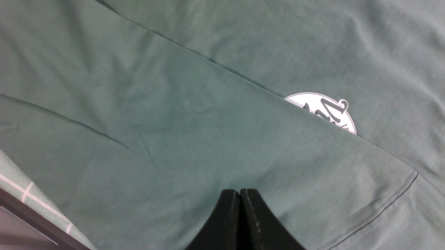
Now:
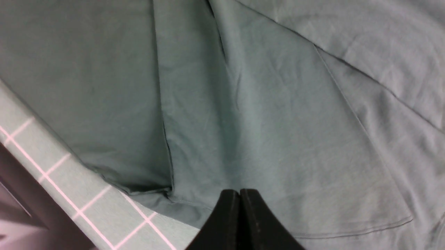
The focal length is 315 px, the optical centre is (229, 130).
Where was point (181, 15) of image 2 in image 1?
out of view
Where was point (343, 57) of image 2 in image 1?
out of view
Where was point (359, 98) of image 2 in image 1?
[342, 11]
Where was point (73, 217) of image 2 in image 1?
[64, 227]
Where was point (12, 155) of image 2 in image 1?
out of view
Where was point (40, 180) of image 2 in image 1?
[21, 197]
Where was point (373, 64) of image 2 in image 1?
out of view
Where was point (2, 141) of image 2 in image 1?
out of view
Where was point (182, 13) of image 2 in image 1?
out of view
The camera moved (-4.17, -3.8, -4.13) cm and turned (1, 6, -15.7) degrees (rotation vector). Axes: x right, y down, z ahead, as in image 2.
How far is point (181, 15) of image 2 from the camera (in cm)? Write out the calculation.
Same point in image 1: out of view, so can't triangulate
Depth by eye ≈ 31.1 cm
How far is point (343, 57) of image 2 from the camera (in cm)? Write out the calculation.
Same point in image 1: out of view, so can't triangulate
Depth by eye ≈ 32.3 cm
